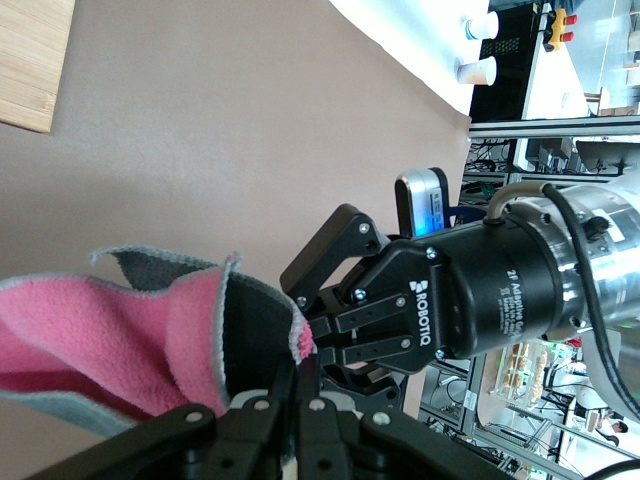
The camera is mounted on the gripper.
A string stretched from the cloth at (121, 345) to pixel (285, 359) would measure 2.7 in.
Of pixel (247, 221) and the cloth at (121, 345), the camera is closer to the cloth at (121, 345).
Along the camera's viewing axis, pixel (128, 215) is 19.3 in out.
